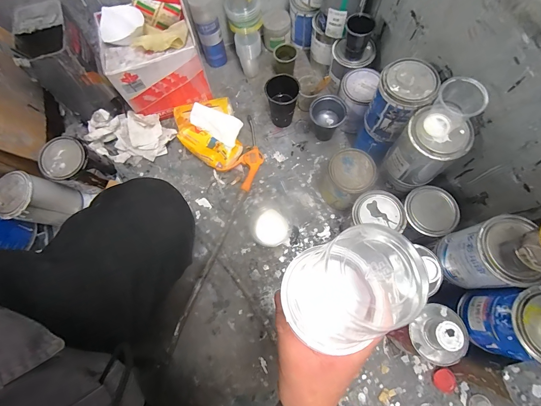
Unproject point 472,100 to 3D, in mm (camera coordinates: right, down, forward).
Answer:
(330, -167, 462)

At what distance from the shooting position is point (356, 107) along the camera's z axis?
2.276ft

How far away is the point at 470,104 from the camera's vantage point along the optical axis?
46.3cm

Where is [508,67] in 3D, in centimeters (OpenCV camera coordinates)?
(36.1, -20.6, 42.8)

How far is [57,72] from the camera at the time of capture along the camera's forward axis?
25.24 inches

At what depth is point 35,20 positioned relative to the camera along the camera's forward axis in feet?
2.071

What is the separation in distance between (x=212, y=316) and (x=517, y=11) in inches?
29.45

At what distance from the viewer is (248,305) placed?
0.673 m

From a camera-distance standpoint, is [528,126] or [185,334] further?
[185,334]

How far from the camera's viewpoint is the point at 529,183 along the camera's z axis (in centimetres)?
45.2

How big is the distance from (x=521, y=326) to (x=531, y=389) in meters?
0.141

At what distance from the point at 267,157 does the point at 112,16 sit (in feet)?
1.736

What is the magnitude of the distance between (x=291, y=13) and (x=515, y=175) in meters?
0.720

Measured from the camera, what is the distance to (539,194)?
44.2 centimetres

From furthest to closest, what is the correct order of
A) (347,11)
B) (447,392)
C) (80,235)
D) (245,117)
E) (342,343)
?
(245,117) → (347,11) → (447,392) → (80,235) → (342,343)

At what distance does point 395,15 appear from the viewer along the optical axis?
2.104 ft

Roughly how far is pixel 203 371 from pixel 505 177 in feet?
2.332

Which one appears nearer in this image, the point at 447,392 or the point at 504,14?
the point at 504,14

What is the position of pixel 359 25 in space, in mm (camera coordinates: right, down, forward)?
(200, -399, 636)

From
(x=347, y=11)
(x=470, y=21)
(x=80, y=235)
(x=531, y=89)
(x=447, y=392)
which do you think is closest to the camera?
(x=80, y=235)

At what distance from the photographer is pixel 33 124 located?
67.2 cm

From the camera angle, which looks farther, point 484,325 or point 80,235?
point 484,325

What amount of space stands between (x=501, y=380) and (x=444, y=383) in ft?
0.554
